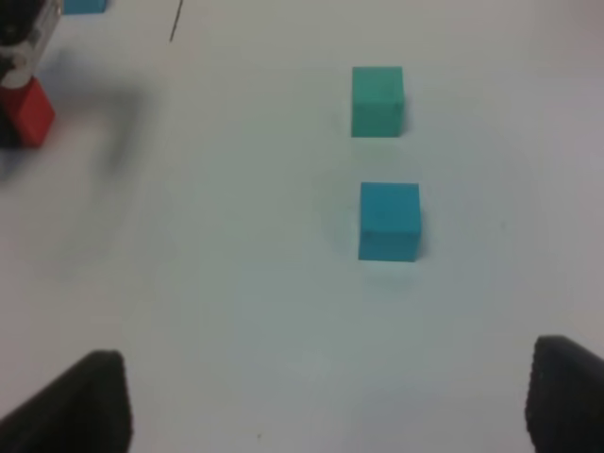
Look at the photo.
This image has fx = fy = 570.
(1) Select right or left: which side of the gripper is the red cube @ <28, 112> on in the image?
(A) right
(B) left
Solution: (B)
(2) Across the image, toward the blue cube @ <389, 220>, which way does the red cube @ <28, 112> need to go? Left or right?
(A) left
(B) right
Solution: (B)
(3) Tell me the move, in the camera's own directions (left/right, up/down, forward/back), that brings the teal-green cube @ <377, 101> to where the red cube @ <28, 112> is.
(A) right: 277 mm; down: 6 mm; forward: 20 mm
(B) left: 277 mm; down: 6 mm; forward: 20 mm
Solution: (B)
